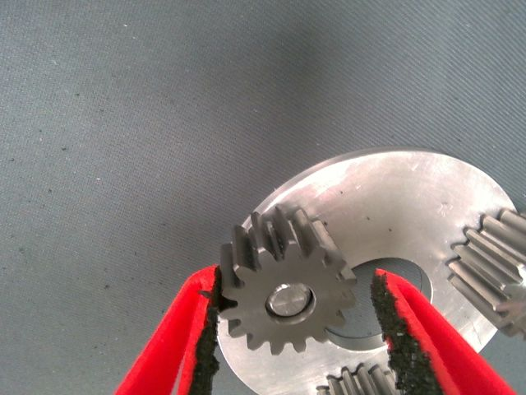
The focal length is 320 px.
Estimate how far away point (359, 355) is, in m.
0.160
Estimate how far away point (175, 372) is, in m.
0.064
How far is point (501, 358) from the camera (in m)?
0.191
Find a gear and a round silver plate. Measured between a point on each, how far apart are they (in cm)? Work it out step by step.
Gear: at (289, 280), depth ≈ 8.9 cm
Round silver plate: at (404, 203), depth ≈ 12.9 cm
Gap in the image plane ≈ 5.3 cm
Depth gap = 12.9 − 8.9 = 4.0 cm
Distance = √(gap in the image plane² + depth gap²) = √(5.3² + 4.0²) = 6.6 cm
